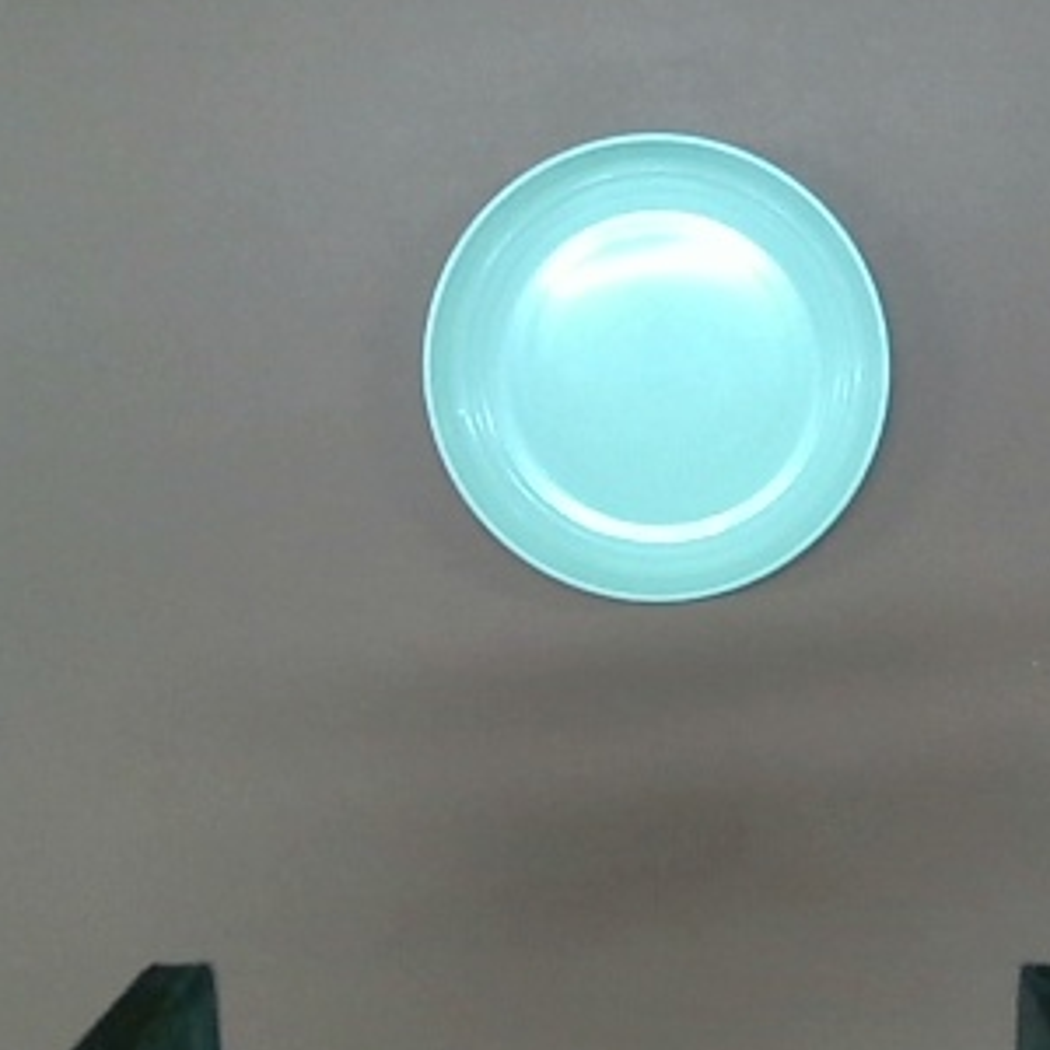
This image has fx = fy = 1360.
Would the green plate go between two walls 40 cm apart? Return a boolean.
true
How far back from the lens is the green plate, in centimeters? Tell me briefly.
Roughly 59.2 cm.
